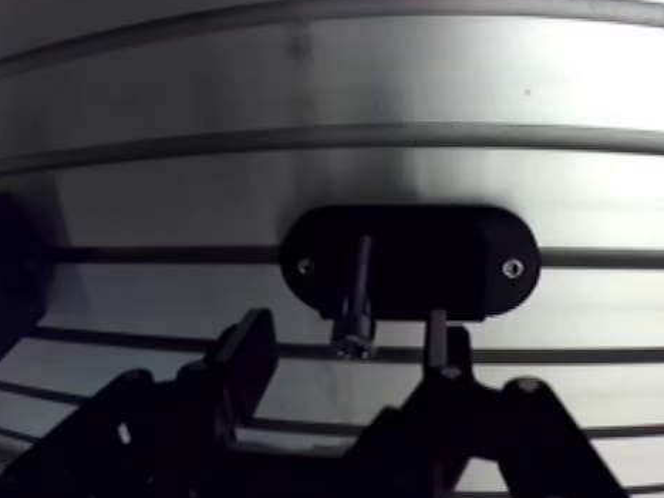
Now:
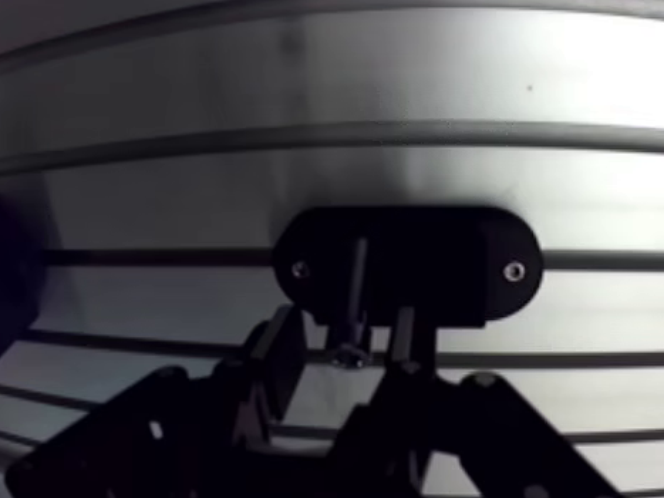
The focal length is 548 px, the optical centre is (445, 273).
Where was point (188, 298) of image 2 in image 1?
[195, 295]
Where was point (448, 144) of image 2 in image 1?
[450, 146]
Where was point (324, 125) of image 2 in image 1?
[330, 127]
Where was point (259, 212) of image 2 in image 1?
[266, 211]
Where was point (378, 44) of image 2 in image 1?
[383, 50]
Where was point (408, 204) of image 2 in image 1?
[410, 203]
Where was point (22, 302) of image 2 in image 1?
[29, 299]
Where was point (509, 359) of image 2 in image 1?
[505, 353]
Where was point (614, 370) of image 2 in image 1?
[610, 366]
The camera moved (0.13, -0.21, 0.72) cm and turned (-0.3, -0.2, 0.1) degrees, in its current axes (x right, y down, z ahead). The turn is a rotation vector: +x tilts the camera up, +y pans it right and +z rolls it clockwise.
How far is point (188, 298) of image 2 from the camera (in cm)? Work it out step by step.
In image 1: (195, 295)
Lens distortion: too large to triangulate
Depth by eye ≈ 22.9 cm
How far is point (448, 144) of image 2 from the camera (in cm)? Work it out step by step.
In image 1: (450, 146)
Lens distortion: small
With the camera's turn undone = (450, 146) rotated by (0.3, 0.2, -0.1) degrees = (452, 143)
Shift in x = 452 - 448 = 4 px, too small to triangulate
Depth by eye ≈ 19.3 cm
